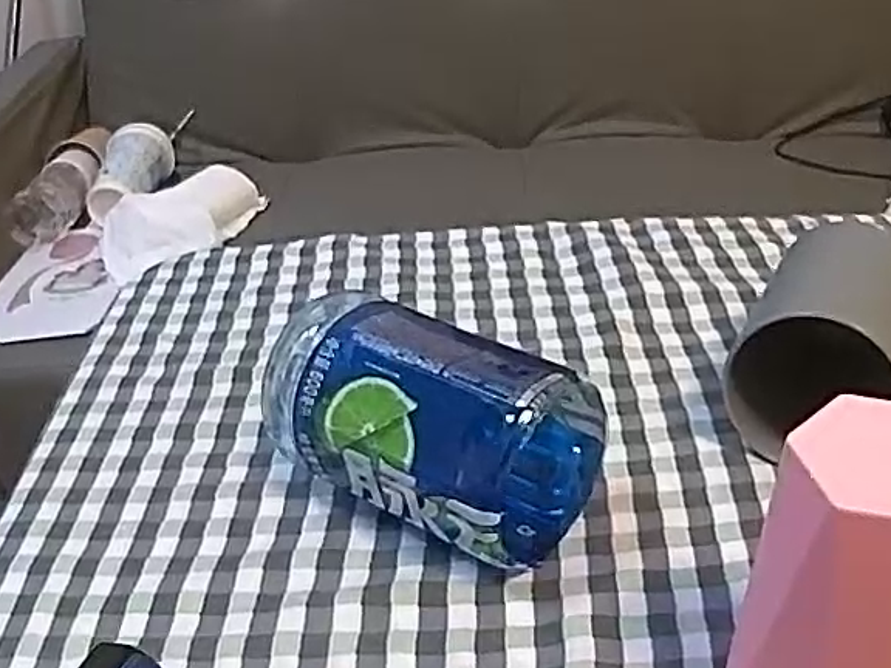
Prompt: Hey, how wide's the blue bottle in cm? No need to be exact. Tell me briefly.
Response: 7 cm wide.

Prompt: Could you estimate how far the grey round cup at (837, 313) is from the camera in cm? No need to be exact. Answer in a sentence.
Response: The grey round cup at (837, 313) sits about 33 cm away.

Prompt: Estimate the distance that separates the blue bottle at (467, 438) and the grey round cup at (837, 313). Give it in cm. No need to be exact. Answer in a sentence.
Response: They're about 14 cm apart.

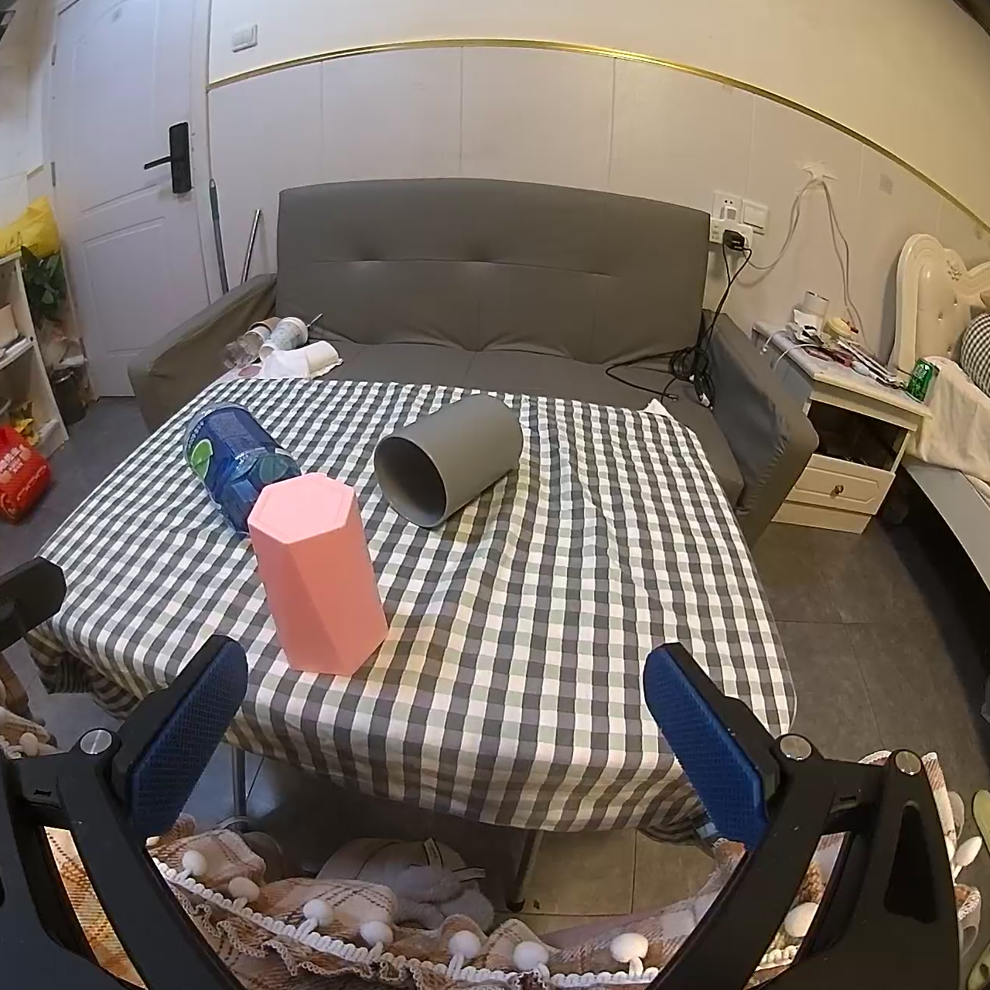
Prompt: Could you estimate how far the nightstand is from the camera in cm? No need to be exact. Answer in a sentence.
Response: The nightstand sits about 96 cm away.

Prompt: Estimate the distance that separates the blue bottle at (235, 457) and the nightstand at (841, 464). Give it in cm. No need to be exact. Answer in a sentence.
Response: They're about 138 cm apart.

